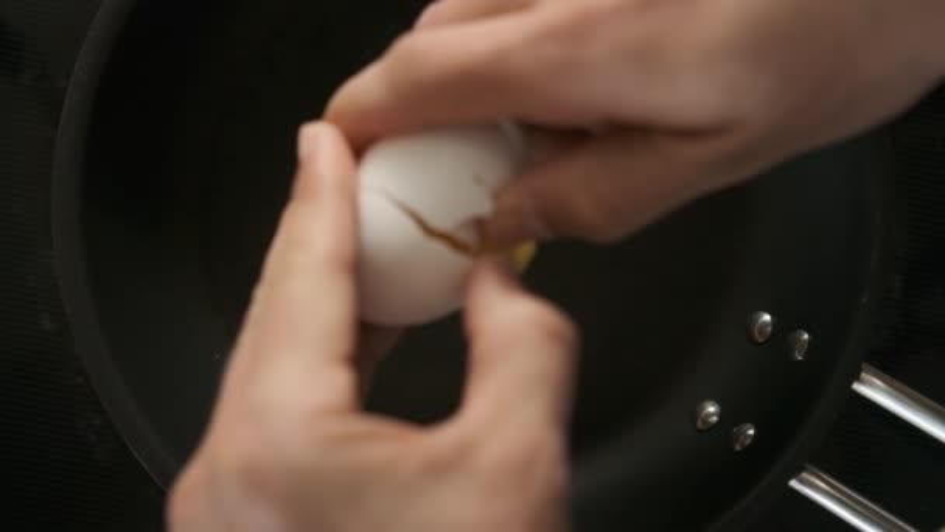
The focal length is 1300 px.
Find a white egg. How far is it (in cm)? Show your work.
Position in the image: (428, 217)
Opposite edges: (376, 324), (470, 126)
Span in the image = sqrt((470 - 376)**2 + (324 - 126)**2) = 219 px
Real span ~ 5.4 cm
Depth = focal length * real span / span in the image = 1300 * 5.4 / 219 = 32.1 cm
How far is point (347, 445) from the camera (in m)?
0.258
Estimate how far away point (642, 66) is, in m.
0.292
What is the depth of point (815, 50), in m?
0.296
